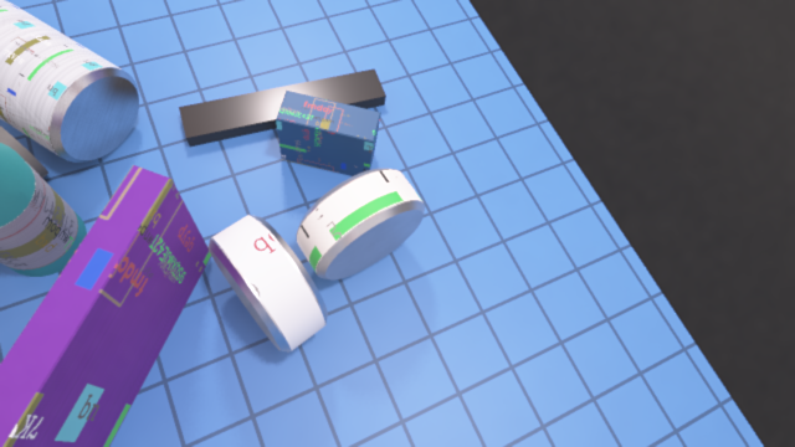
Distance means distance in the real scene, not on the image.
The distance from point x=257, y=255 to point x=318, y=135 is 0.12 meters.
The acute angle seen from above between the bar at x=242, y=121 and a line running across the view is 20°.
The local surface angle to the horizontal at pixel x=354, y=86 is 0°.
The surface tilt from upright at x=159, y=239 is 0°.
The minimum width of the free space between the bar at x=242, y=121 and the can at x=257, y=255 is 0.10 meters.
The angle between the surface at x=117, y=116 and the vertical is 0°.
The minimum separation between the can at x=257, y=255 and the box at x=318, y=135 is 0.07 meters.
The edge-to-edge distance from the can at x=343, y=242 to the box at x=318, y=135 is 0.03 meters.
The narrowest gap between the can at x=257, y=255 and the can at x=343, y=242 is 0.01 meters.
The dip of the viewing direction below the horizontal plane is 64°.
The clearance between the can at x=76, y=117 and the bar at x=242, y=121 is 0.03 meters.
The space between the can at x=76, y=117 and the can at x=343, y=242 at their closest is 0.16 meters.
